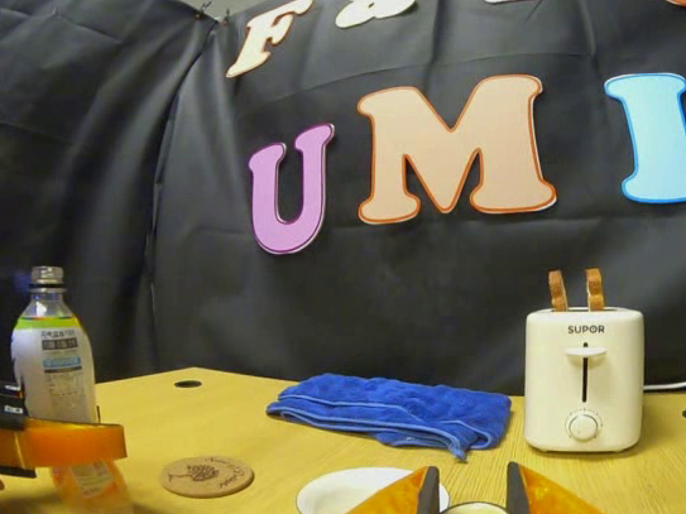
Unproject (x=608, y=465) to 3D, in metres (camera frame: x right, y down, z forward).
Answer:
(0.251, 0.241, 0.286)

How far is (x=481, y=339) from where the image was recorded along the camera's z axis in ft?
2.353

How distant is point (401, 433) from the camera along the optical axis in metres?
0.437

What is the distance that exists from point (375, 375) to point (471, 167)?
53.8 centimetres

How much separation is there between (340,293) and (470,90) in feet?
1.891

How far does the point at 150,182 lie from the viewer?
123.2 cm

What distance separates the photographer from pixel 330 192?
93.9 cm

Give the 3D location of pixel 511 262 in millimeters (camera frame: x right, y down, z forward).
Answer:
(308, 8, 693)

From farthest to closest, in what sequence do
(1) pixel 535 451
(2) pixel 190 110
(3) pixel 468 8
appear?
(2) pixel 190 110 → (3) pixel 468 8 → (1) pixel 535 451

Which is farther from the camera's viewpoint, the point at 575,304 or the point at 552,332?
the point at 575,304

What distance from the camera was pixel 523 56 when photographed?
2.330 ft

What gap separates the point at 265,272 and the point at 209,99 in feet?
2.487

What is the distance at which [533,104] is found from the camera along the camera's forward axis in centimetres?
68.8

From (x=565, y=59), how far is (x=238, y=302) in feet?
3.407

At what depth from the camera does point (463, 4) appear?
819 millimetres

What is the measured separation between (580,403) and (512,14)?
3.094ft

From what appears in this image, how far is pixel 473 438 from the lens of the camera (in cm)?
40.5

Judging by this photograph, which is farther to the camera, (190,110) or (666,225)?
(190,110)

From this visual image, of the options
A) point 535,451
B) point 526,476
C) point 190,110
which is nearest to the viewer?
point 526,476

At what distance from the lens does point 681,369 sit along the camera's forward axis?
472 mm

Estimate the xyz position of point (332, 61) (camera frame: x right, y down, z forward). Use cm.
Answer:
(-7.0, -60.5, 100.1)

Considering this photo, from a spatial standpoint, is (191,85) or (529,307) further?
(191,85)

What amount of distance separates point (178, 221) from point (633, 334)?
1200 millimetres
